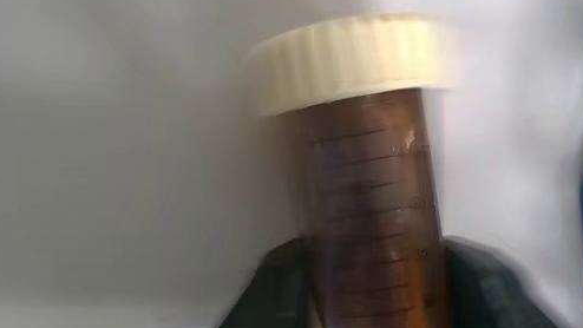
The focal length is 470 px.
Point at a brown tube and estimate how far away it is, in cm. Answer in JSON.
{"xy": [374, 316], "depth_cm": 8.4}
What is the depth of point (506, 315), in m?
0.069
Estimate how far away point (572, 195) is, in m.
0.127
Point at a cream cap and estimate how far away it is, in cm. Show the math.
Position in the image: (351, 60)
Edges: (344, 18), (357, 96)
Size in the image = √((357 − 344)² + (96 − 18)²) = 79 px
Real size ≈ 1.2 cm
Depth = focal length × real size / size in the image = 470 × 1.2 / 79 = 7.1 cm
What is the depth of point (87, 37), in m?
0.086
